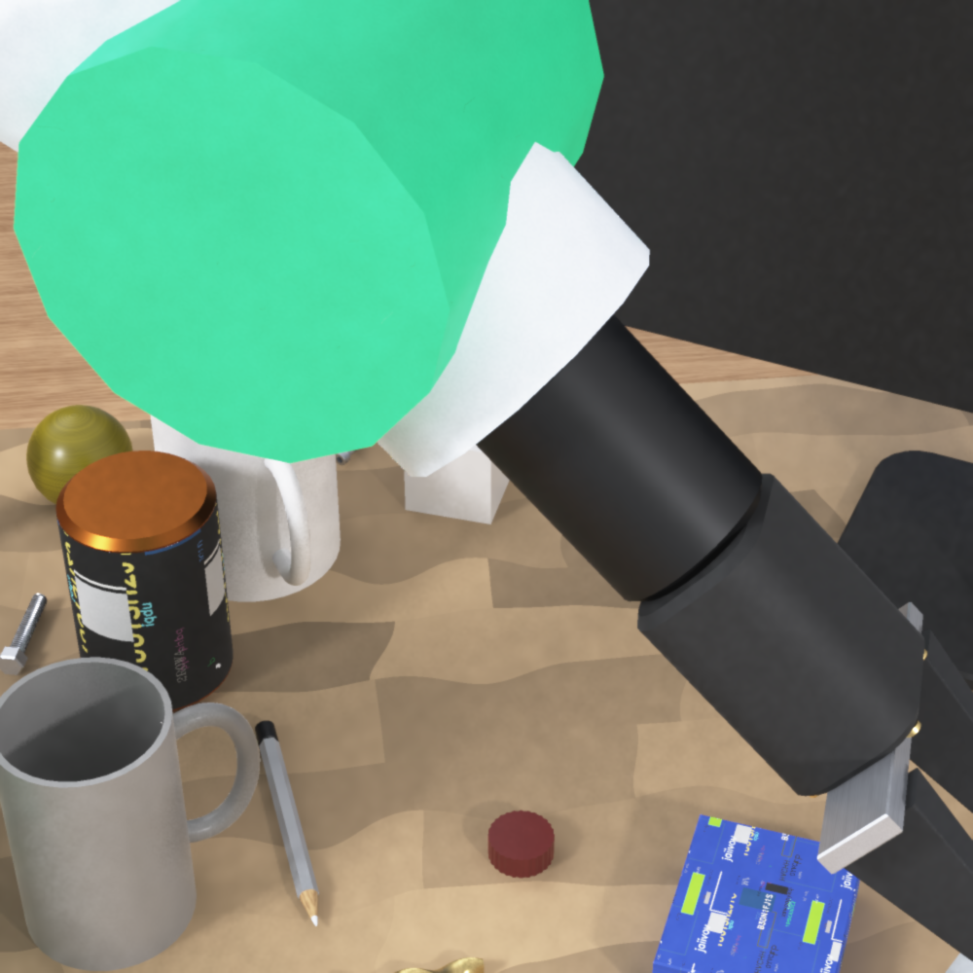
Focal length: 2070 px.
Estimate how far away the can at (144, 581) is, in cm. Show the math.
True span ~ 7.2 cm
Edges: (70, 591), (224, 572)
Span in the image = sqrt((224 - 70)**2 + (591 - 572)**2) = 155 px
Distance from the camera = focal length * true span / span in the image = 2070 * 7.2 / 155 = 96.2 cm
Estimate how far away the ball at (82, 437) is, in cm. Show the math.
True span ~ 5.4 cm
Edges: (29, 474), (113, 417)
Span in the image = sqrt((113 - 29)**2 + (474 - 417)**2) = 102 px
Distance from the camera = focal length * true span / span in the image = 2070 * 5.4 / 102 = 109.6 cm
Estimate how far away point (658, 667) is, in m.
1.03
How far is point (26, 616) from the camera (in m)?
1.04
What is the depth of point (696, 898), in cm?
87.6
